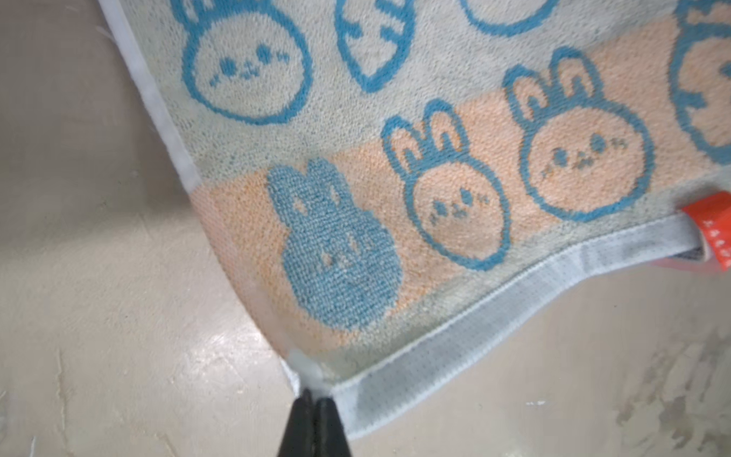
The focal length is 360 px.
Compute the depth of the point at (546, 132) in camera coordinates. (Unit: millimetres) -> About 163 mm from the camera.
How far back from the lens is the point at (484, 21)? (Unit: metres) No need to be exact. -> 0.16 m.
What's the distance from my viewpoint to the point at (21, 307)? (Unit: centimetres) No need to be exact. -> It's roughly 13 cm from the lens.
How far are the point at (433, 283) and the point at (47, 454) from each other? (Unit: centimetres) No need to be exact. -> Approximately 18 cm.
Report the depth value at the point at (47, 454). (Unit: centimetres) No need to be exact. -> Close to 15 cm.
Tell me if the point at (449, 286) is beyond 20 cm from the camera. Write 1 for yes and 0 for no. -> 0
